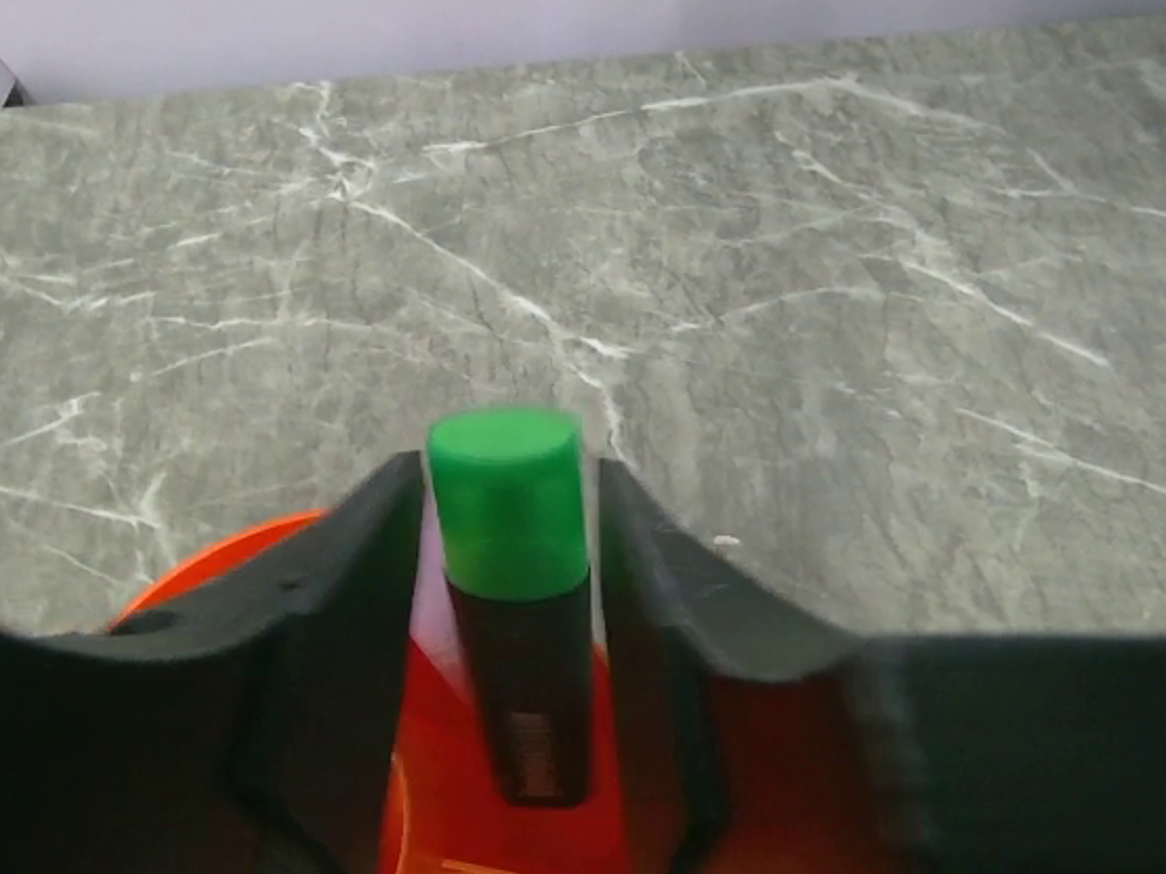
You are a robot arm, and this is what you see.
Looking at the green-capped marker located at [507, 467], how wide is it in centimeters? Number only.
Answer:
2.4
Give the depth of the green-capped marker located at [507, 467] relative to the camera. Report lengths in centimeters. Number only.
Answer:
13.1
